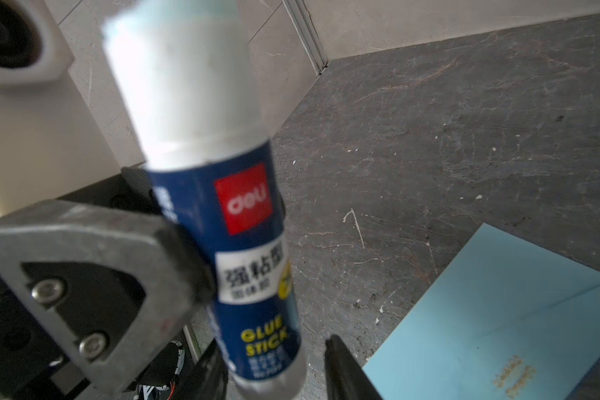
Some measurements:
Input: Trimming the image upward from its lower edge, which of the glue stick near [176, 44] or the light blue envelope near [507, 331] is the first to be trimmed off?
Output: the light blue envelope
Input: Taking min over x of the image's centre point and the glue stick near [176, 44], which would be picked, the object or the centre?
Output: the object
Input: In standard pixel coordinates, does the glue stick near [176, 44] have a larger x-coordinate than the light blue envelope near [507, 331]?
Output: no
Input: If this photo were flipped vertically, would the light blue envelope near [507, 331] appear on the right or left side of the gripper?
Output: right
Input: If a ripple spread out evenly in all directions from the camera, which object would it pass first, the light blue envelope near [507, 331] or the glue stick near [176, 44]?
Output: the glue stick
